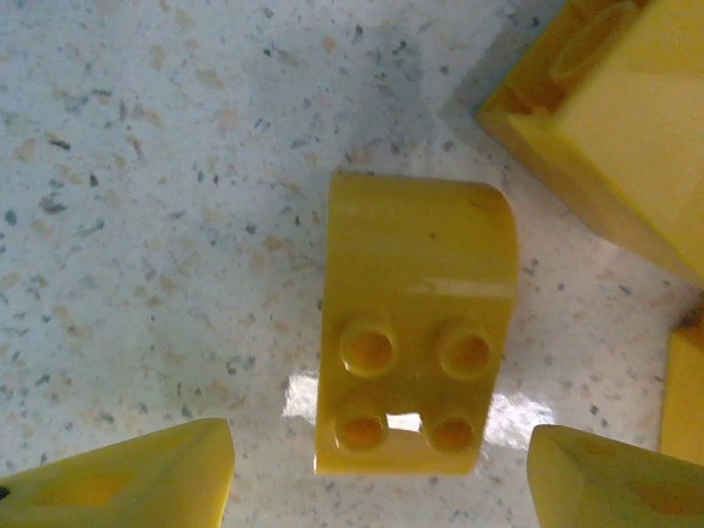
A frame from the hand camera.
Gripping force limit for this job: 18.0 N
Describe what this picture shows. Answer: A yellow toy brick with a curved end lies on a pale speckled surface between two yellow gripper fingers, with other yellow pieces at the right.
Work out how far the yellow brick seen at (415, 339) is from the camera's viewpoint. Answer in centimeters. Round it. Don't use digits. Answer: eight centimetres
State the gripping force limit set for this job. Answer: The gripping force limit is 18.0 N.
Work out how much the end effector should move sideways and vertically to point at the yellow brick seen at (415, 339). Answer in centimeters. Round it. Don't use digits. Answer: right by one centimetre; up by three centimetres
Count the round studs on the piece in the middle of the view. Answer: Four studs
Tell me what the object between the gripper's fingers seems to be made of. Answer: It seems to be made of shiny plastic.
